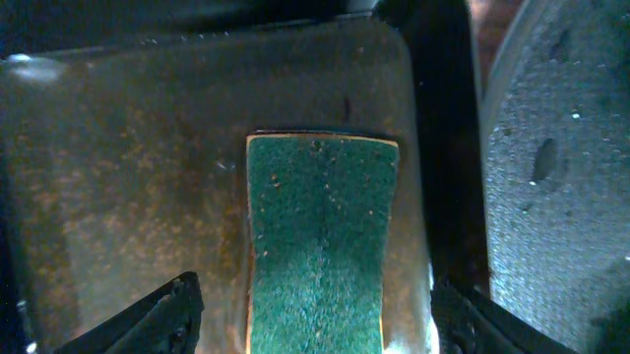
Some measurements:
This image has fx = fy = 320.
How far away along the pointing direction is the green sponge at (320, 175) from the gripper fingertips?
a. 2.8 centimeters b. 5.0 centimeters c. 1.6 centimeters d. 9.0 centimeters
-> a.
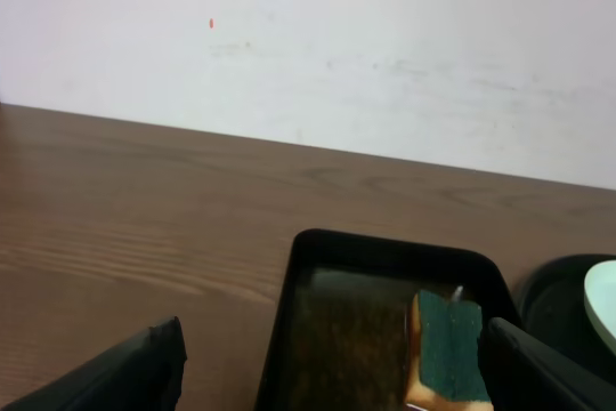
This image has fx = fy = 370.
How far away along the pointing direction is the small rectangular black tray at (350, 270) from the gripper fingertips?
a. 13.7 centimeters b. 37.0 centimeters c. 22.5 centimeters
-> c.
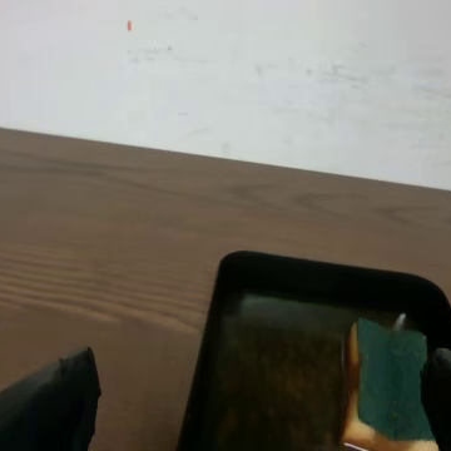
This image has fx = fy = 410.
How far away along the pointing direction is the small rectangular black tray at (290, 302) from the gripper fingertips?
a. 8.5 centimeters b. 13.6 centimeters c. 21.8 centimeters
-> c.
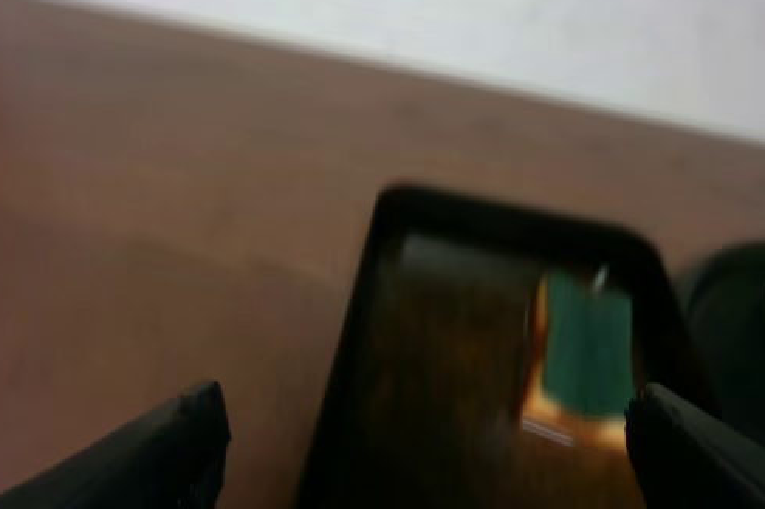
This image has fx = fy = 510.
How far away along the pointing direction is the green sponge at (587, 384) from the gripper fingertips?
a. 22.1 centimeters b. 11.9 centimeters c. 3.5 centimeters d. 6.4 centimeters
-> b.
